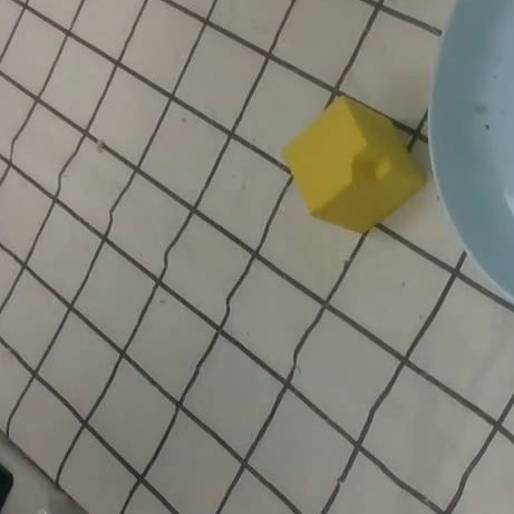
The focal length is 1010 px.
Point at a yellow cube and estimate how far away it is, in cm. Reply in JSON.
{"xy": [348, 158], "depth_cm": 38.3}
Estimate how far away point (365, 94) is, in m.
0.428
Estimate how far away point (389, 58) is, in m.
0.424
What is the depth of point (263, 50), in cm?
46.6
